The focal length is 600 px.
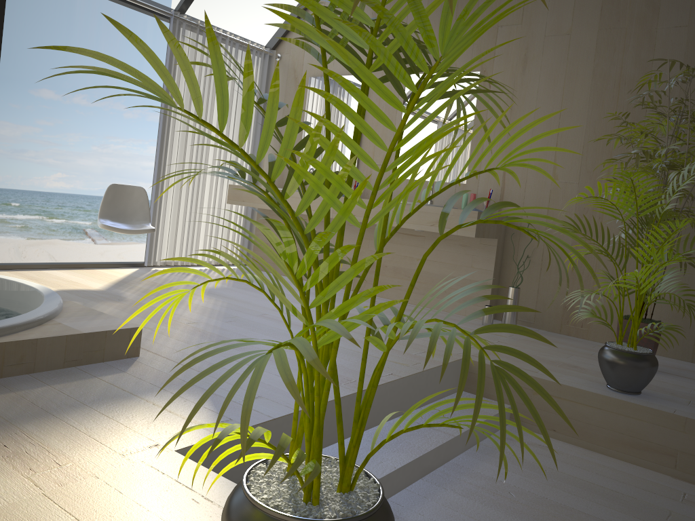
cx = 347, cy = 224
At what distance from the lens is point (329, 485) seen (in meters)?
1.05

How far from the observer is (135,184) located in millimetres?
14941

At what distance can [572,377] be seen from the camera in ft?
9.73

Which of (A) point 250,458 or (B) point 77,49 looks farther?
(A) point 250,458

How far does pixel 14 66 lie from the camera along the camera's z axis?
13.2 meters

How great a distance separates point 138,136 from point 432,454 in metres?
14.1

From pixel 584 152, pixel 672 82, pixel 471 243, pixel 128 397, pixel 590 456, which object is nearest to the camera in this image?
pixel 128 397

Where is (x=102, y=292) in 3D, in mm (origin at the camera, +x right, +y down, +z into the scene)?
(-1517, 422, 3715)

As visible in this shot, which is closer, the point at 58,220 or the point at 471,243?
the point at 471,243

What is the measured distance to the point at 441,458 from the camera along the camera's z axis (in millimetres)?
2367

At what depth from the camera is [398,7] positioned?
836mm

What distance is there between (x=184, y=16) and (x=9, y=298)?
2869 millimetres

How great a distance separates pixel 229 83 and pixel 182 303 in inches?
97.0

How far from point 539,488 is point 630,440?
24.7 inches

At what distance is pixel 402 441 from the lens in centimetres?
233

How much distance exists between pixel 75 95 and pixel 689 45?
13.4 m

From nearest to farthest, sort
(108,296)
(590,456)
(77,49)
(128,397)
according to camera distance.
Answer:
(77,49) < (128,397) < (590,456) < (108,296)

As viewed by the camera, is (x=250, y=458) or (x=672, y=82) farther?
(x=672, y=82)

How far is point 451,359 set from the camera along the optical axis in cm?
305

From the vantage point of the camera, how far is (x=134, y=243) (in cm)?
1506

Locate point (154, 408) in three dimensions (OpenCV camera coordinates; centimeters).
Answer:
(-62, 59, 192)

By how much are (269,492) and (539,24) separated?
4.13 m

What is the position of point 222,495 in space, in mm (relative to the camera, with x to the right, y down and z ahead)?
(-295, 643, 1425)
